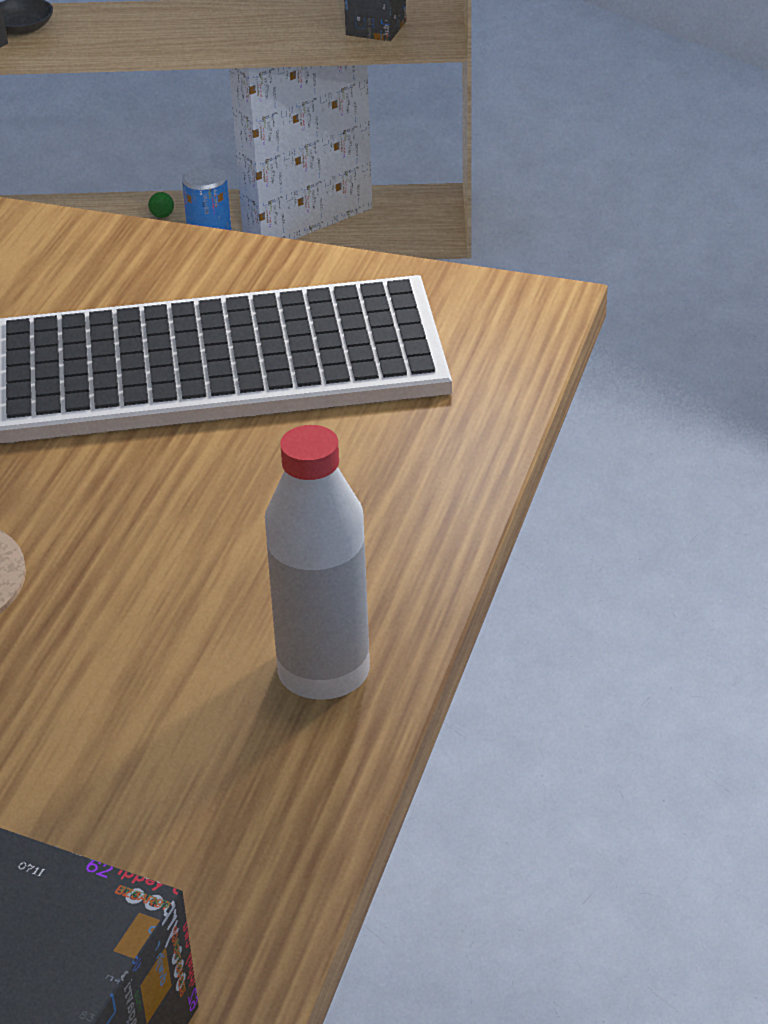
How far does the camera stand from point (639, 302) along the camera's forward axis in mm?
2874

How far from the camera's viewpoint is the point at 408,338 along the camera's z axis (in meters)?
1.351

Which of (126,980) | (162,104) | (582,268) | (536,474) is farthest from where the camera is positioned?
(162,104)

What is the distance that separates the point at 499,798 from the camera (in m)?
2.146

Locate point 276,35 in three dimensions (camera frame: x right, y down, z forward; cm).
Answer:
(-15.3, -67.7, 284.1)

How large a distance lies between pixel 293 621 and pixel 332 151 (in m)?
1.989

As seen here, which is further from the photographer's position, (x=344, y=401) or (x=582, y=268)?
(x=582, y=268)

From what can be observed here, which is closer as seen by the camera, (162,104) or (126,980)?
(126,980)

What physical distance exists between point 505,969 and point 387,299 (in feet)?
2.769

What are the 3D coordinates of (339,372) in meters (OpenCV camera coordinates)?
(-0.029, -0.092, 1.322)

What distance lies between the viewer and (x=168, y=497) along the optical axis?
1253mm

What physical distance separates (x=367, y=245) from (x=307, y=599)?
199.0cm

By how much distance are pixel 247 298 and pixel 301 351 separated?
0.075 m

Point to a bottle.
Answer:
[317,569]

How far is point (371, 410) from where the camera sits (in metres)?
1.317

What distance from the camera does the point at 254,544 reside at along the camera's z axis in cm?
121.5

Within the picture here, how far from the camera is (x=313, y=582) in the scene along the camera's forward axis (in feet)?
3.463

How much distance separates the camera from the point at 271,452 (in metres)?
1.285
